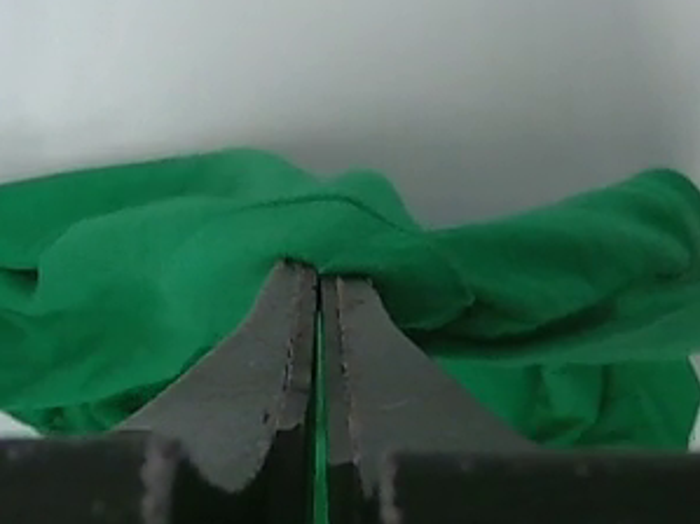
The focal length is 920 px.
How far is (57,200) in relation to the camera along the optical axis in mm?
449

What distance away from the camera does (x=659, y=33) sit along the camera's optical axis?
0.355 m

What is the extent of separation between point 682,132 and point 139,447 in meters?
0.344

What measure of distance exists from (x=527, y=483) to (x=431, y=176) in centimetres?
36.1

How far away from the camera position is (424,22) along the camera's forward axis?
1.315 ft

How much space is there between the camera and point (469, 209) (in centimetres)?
38.9

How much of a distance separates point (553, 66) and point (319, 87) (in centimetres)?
11.0

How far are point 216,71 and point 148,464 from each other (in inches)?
16.89

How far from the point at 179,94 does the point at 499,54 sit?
170 mm

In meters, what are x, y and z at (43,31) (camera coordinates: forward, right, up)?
(0.509, -0.175, 0.131)

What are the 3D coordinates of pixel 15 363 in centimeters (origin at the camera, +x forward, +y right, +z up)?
(50.1, -18.4, -5.6)

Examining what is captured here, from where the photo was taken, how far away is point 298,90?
1.411 feet

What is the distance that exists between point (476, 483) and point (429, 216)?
35.9 centimetres

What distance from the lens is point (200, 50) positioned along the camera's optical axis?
457 millimetres

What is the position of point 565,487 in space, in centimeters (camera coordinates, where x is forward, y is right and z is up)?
(3.9, 0.9, -1.0)

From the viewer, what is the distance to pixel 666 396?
341 millimetres

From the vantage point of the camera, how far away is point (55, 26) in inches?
19.89

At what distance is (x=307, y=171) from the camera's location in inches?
16.62
